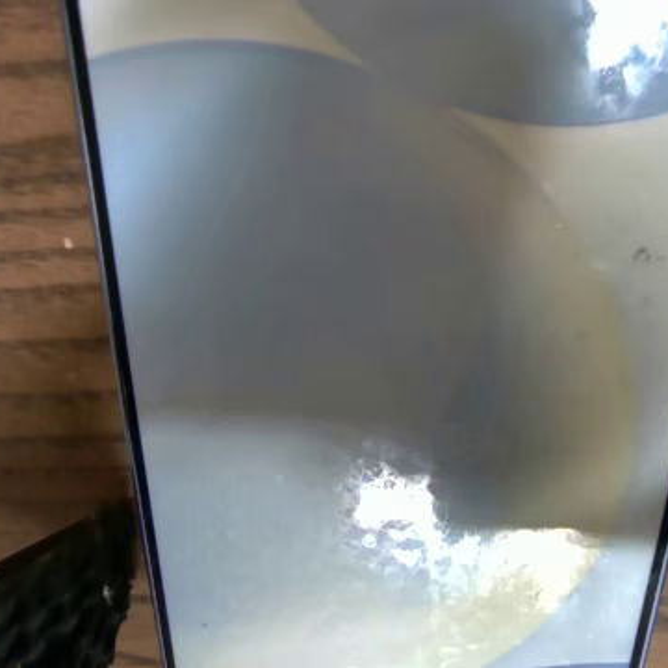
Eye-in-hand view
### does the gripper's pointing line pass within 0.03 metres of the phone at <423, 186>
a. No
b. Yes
a.

